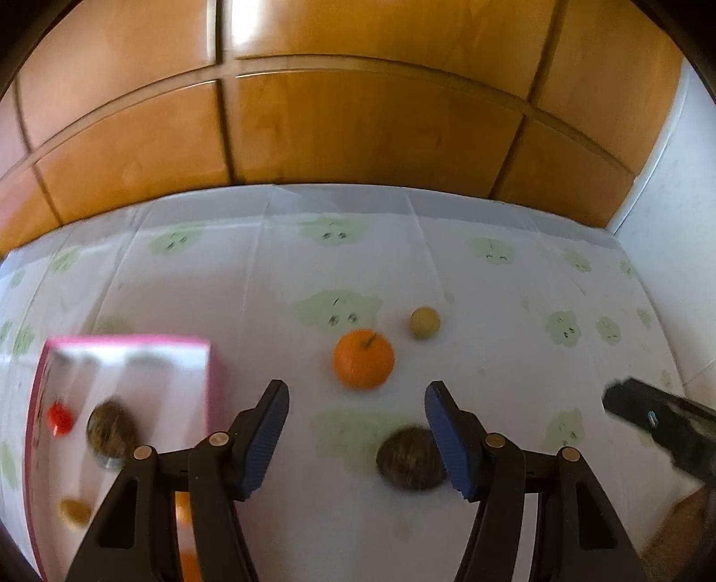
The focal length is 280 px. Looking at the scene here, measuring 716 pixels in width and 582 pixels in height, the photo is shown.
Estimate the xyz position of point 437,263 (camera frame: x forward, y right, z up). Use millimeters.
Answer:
(257, 81, 47)

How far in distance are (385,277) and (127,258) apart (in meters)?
0.276

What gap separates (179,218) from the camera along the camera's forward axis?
25.6 centimetres

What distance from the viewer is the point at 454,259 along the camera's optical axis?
26.4 centimetres

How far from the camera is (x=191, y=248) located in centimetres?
23.2

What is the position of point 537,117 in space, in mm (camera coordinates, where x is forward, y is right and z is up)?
(247, 255, 272)

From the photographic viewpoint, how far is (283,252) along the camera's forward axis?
0.791 ft

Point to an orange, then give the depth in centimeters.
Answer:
[363, 365], 16.2 centimeters

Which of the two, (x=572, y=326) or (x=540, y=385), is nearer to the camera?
(x=540, y=385)

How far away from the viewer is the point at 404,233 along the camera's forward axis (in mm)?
275

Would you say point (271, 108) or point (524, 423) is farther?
point (271, 108)

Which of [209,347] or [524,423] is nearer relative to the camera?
[209,347]

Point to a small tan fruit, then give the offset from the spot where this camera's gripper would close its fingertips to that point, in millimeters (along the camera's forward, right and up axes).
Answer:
(424,321), offset (69, 52, 28)

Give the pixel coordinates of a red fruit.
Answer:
[59,417]

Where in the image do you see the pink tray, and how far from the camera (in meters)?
(134, 345), 0.147 meters

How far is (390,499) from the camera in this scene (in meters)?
0.141

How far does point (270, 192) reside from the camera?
0.955ft

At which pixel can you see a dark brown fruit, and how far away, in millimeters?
(412,459), 138 millimeters

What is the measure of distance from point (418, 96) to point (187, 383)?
36.6 centimetres

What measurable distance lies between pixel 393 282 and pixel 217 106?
0.287 meters

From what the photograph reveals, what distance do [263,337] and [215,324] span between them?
0.042 meters

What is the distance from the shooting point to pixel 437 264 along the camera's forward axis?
0.842ft
